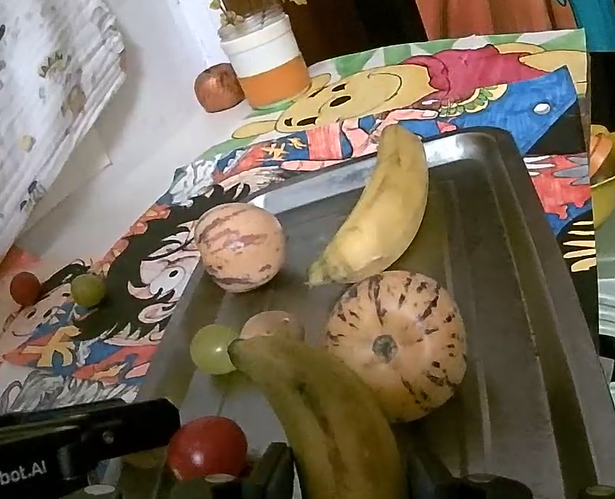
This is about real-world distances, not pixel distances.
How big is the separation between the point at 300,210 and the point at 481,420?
228 millimetres

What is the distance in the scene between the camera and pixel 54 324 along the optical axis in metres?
0.386

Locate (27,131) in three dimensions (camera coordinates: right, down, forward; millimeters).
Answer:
(-286, -128, 499)

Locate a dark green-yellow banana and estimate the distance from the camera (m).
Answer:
[344,443], 0.116 m

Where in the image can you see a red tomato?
(207,448)

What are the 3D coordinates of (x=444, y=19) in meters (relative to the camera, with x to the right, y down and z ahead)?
(0.205, -0.367, 0.788)

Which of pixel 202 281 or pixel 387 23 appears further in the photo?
pixel 387 23

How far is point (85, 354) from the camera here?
0.330 meters

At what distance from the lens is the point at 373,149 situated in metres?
0.400

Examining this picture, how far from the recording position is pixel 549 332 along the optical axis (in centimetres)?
19.2

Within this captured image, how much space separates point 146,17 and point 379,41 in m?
0.387

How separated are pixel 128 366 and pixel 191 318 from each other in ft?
0.160

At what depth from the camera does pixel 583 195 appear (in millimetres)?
269

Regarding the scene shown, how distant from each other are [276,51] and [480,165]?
34.9 cm

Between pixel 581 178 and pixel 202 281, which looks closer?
pixel 581 178

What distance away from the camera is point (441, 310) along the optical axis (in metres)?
0.167

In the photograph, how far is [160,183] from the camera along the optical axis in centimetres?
55.3

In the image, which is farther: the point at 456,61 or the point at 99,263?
the point at 456,61

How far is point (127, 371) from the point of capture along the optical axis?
0.299 metres
